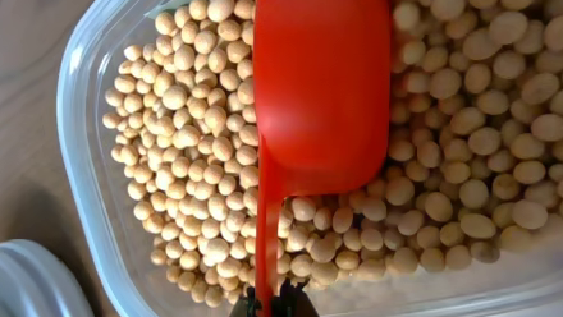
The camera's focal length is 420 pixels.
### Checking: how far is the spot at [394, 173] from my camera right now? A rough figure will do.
10 cm

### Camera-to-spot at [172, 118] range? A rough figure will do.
14 cm

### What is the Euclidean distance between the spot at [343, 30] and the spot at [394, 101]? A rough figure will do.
2 cm

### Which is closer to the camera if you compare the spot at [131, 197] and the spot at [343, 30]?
The spot at [343, 30]

